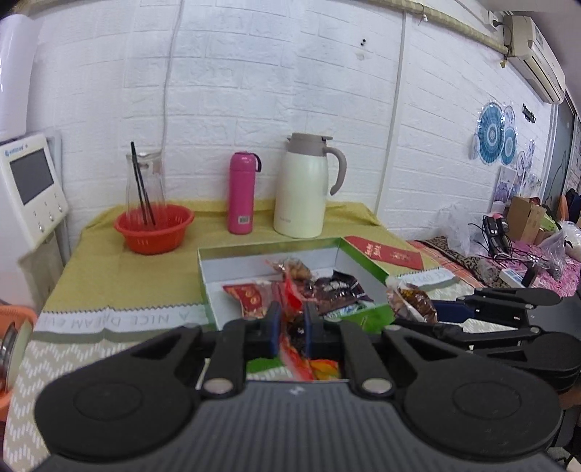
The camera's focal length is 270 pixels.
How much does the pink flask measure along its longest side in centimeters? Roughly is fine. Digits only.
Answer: 21
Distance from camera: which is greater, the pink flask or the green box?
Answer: pink flask
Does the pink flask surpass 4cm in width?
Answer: yes
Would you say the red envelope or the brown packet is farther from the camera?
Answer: red envelope
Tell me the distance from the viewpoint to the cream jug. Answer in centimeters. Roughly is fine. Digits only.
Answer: 65
